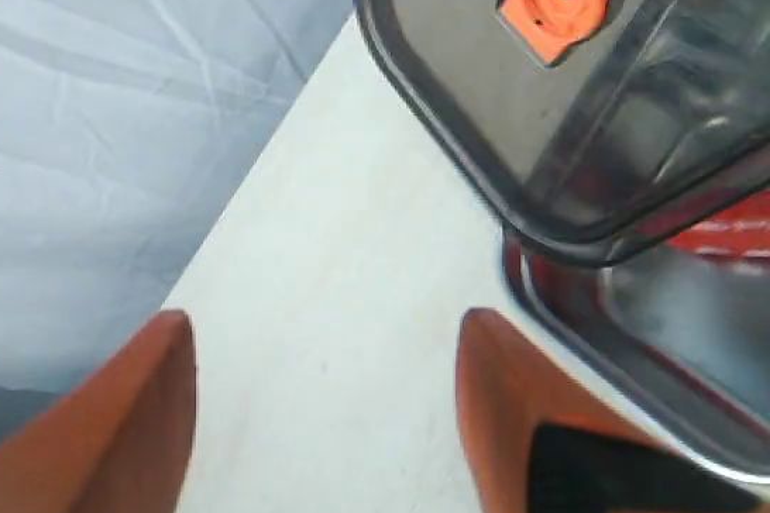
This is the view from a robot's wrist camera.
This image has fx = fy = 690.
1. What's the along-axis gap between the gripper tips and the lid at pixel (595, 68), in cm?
20.0 cm
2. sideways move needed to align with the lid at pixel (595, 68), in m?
right 0.119 m
